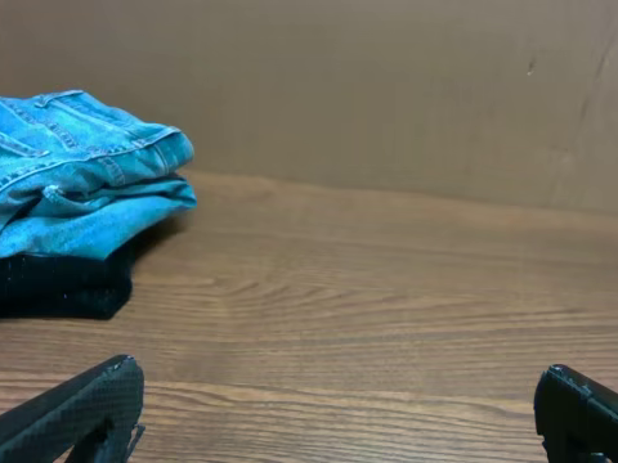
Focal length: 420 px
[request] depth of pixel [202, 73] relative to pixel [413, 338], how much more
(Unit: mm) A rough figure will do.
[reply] That's about 216 mm.
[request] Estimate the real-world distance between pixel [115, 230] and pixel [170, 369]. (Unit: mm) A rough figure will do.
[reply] My estimate is 132 mm.
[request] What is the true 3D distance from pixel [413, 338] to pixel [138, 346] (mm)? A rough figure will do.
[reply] Straight line: 218 mm.
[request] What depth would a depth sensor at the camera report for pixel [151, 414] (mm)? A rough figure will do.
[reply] Approximately 272 mm.
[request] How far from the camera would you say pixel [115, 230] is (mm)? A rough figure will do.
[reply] It's 365 mm away.
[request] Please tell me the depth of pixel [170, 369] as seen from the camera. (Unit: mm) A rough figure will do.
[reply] Looks like 305 mm.
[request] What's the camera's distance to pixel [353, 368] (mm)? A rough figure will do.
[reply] 317 mm, roughly.
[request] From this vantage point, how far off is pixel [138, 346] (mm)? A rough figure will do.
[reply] I'd say 322 mm.
